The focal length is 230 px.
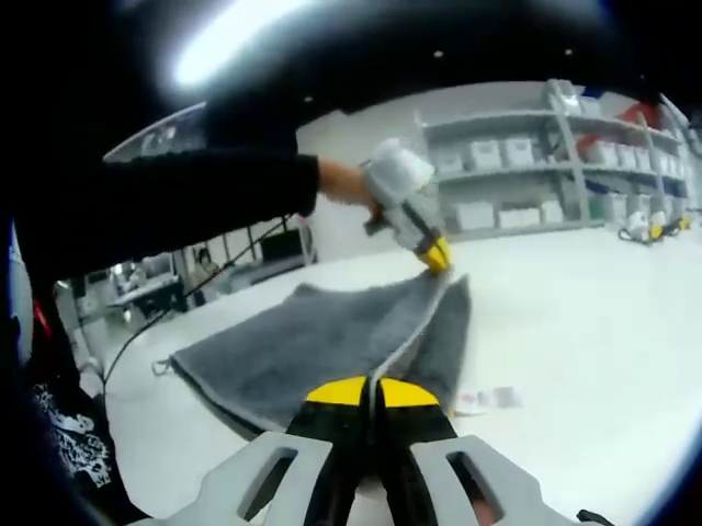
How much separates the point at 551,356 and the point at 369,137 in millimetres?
3077

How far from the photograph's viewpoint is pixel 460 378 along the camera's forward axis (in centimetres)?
15.6

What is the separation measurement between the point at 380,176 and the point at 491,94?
3.074m

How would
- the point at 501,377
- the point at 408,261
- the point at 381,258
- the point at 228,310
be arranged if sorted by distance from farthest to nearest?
the point at 381,258 > the point at 408,261 > the point at 228,310 > the point at 501,377

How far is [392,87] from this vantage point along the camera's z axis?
2.210 meters

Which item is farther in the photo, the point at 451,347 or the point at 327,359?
the point at 327,359

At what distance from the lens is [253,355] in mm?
243

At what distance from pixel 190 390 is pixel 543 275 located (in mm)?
544

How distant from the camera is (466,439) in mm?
55

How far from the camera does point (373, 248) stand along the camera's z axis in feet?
9.606

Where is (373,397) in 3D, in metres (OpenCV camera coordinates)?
(0.004, 0.061, 0.102)

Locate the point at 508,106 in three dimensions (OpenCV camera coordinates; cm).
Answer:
(173.5, -203.1, 188.5)

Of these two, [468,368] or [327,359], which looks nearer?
[468,368]

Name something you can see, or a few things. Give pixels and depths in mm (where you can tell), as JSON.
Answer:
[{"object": "grey sheet", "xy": [318, 345], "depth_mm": 247}, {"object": "tabletop", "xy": [591, 318]}]

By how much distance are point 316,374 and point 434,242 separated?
0.241 m

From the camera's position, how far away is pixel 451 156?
1.952 metres

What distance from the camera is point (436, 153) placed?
2364 millimetres

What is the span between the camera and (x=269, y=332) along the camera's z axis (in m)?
0.311
